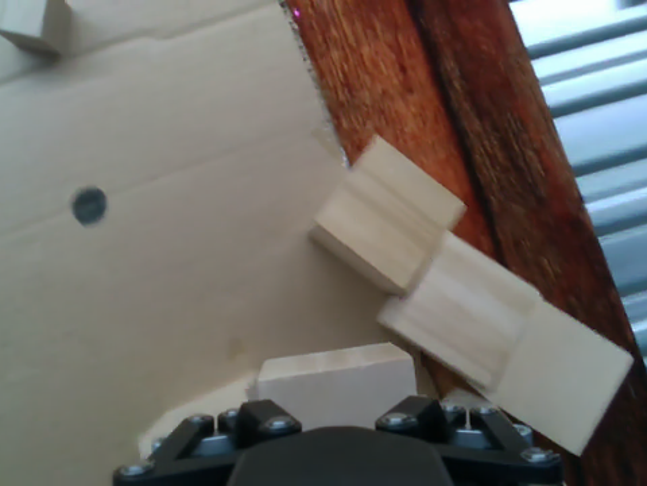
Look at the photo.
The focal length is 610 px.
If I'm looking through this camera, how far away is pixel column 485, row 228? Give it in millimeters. 381 millimeters
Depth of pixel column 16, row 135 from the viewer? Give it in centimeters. 38.1 centimeters
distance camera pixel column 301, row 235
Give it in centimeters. 37.7 centimeters
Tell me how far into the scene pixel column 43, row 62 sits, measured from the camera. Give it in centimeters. 38.2 centimeters
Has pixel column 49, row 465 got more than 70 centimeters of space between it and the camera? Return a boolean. false
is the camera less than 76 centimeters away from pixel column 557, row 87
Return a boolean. true
